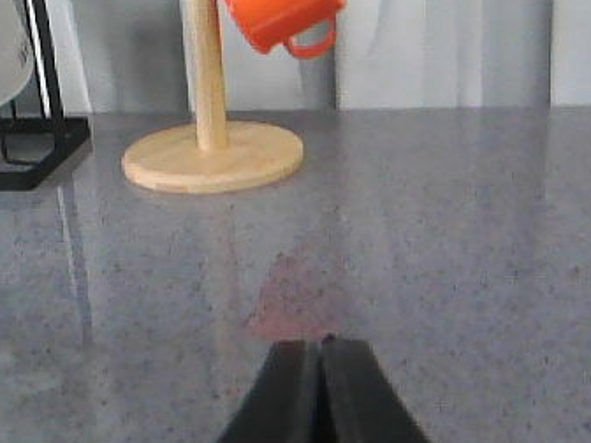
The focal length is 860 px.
Between pixel 116,231 and pixel 482,315, the one more in the foreground is pixel 482,315.
Of pixel 586,41 and pixel 87,347, the one farther from the camera is pixel 586,41.
The picture puts pixel 131,313 at a depth of 17.3in.
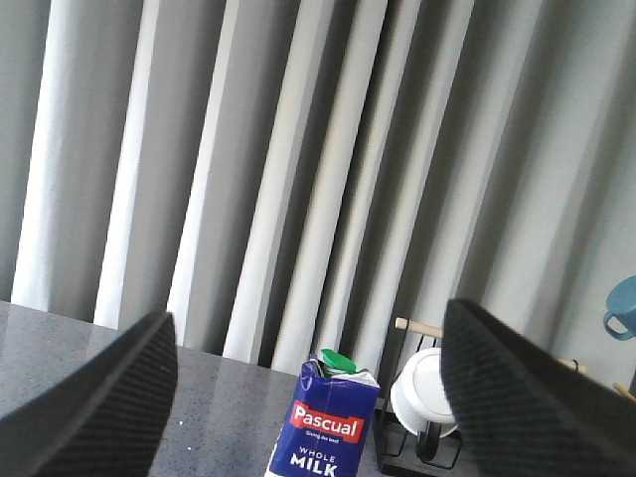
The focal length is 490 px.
Between pixel 64,409 and pixel 406,159, the one more in the foreground is pixel 64,409.
Of pixel 224,442 and pixel 605,318, the one farther from the camera is pixel 605,318.
The picture puts pixel 314,272 at a depth of 30.6in.
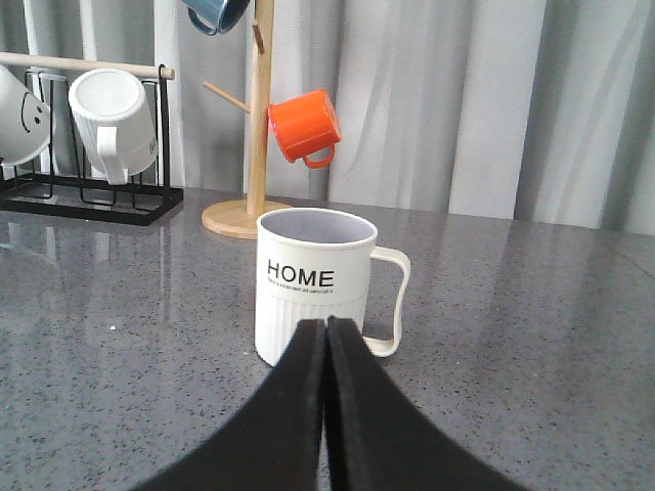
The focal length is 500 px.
Of pixel 432,155 and pixel 650,440, the one farther from the camera is pixel 432,155.
The picture puts pixel 244,205 at a depth of 26.7in.
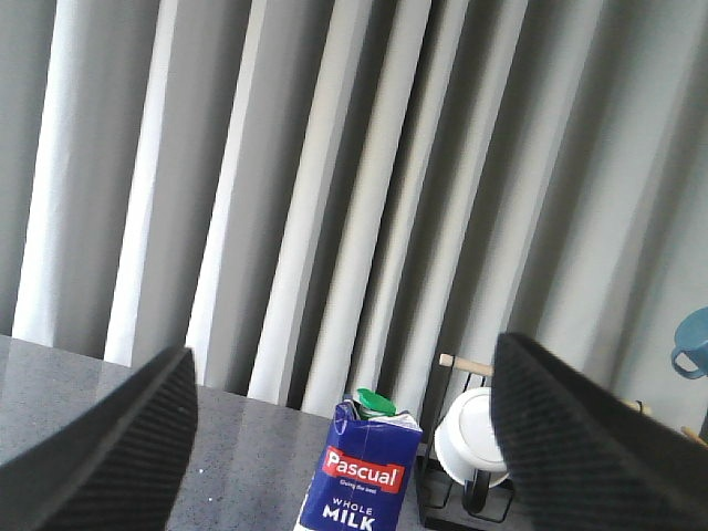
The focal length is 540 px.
Of pixel 325,164 and pixel 416,512, the one farther from the camera is pixel 325,164.
The picture puts pixel 89,143 at a depth of 30.4in.
